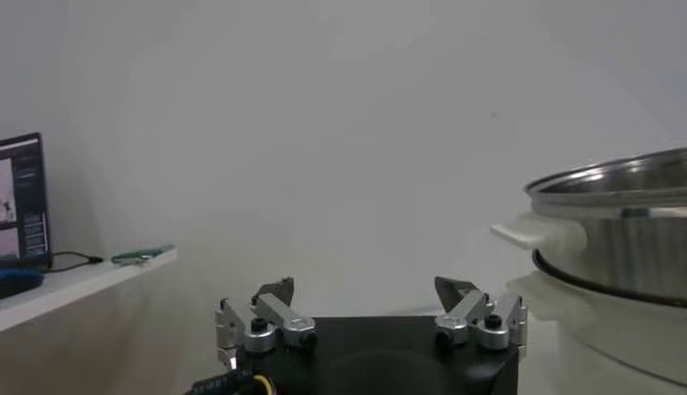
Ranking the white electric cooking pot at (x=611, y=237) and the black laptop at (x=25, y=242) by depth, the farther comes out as the black laptop.
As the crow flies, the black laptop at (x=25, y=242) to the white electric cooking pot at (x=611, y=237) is 0.849 meters.
